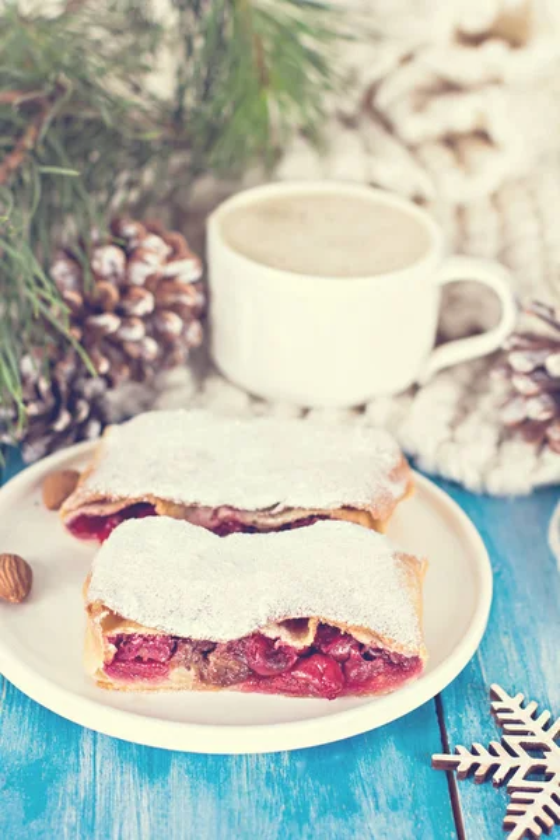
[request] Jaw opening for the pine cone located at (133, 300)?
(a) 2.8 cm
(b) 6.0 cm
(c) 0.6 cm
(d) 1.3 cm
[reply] (b) 6.0 cm
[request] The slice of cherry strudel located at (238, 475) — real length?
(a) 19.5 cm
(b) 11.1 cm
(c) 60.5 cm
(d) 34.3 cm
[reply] (b) 11.1 cm
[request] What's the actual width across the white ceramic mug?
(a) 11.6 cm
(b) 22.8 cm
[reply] (a) 11.6 cm
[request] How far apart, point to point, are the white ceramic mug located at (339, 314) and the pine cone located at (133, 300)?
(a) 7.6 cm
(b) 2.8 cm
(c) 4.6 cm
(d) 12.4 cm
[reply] (a) 7.6 cm
